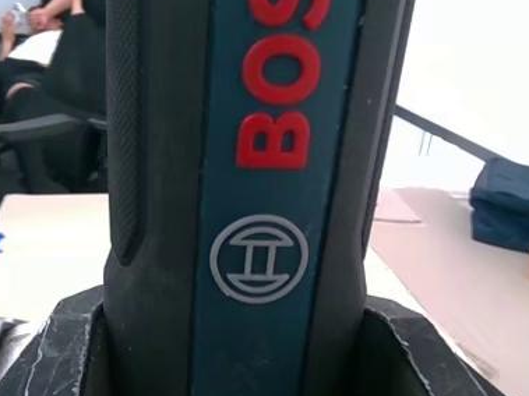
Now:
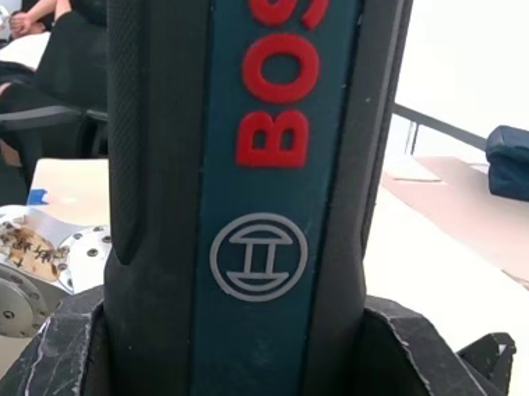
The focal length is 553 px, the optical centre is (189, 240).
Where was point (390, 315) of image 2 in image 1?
on the gripper
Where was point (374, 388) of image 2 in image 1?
on the gripper
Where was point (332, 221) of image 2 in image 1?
on the gripper
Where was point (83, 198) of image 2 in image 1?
[36, 247]
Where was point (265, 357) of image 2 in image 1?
on the gripper
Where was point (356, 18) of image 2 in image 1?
on the gripper
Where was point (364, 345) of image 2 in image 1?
on the gripper
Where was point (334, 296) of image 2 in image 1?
on the gripper
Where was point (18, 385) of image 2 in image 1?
on the gripper
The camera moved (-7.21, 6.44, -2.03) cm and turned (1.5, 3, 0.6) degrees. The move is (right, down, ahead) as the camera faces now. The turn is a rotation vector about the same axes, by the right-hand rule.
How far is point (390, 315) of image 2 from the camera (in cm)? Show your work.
In image 1: it moves with the camera, so can't triangulate
Depth by eye ≈ 7.6 cm
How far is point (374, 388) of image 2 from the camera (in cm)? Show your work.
In image 1: it moves with the camera, so can't triangulate
Depth by eye ≈ 7.6 cm
